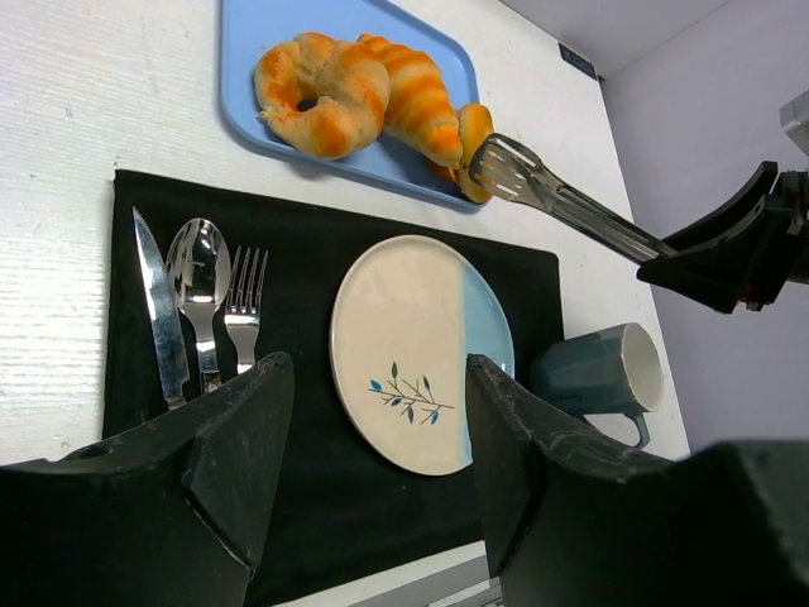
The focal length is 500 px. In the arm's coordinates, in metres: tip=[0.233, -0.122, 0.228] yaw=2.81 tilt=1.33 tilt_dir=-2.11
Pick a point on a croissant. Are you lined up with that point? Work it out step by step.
Croissant: at (420, 116)
Spot straight below the gripper: (172, 430)
Error right in the image ≈ 0.150 m
Error up in the image ≈ 0.280 m
Image right, in the arm's axes = (cos(yaw), sin(yaw)) = (cos(2.81), sin(2.81)) = (-0.946, 0.326)
Image up, in the arm's axes = (-sin(yaw), cos(yaw)) = (-0.326, -0.946)
Move = error right * image right + error up * image up = 0.150 * (-0.946, 0.326) + 0.280 * (-0.326, -0.946) = (-0.233, -0.216) m
Target = tip + move = (0.233, -0.122) + (-0.233, -0.216) = (0.000, -0.338) m
Distance to move = sqrt((-0.233)^2 + (-0.216)^2) = 0.318 m
Lined up (within 0.02 m)? 0.318 >= 0.02, so no
